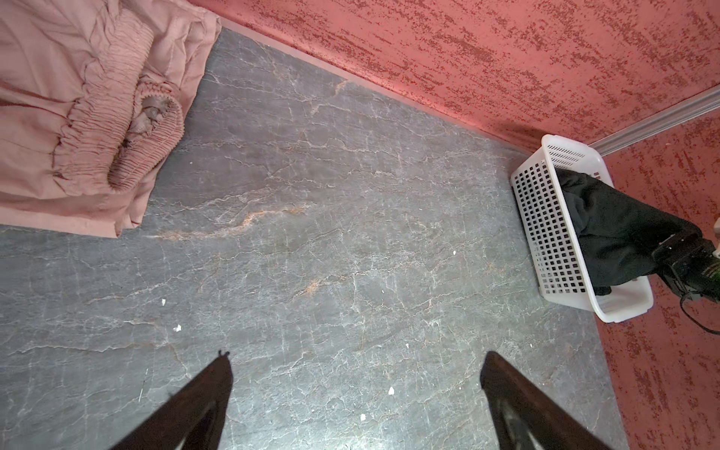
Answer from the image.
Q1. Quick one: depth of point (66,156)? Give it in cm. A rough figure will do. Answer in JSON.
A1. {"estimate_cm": 22}

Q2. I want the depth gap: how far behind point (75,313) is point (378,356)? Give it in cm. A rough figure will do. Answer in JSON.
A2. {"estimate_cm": 12}

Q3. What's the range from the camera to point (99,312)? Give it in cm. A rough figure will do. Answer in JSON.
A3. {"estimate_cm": 24}

